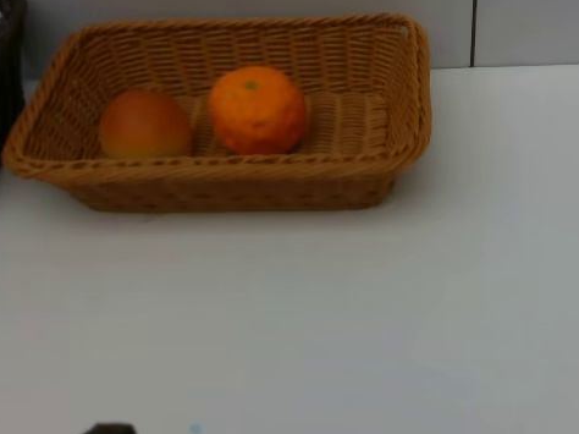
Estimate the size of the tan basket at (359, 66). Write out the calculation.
True span ≈ 30.5 cm
Edges: (18, 121), (430, 110)
Apparent span = √((430 - 18)² + (121 - 110)²) = 412 px
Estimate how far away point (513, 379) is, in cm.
45.0
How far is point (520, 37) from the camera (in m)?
0.670
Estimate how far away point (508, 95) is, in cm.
65.5
